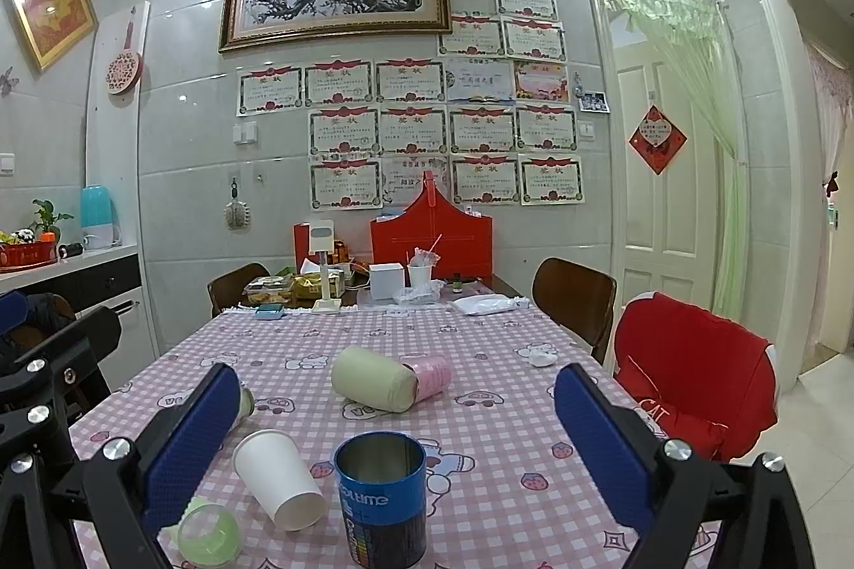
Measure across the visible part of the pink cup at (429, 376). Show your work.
True span ≈ 5.8 cm
Opposite edges: (424, 355), (435, 394)
Span in pixels = √((435 - 424)² + (394 - 355)²) = 41 px
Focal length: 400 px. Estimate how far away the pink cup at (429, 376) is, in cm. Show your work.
Depth = focal length × true span / span in pixels = 400 × 5.8 / 41 = 56.6 cm
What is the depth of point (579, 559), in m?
0.225
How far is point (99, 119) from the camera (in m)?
1.386
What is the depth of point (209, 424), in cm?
8.9
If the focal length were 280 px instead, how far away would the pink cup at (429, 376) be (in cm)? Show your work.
Depth = focal length × true span / span in pixels = 280 × 5.8 / 41 = 39.6 cm
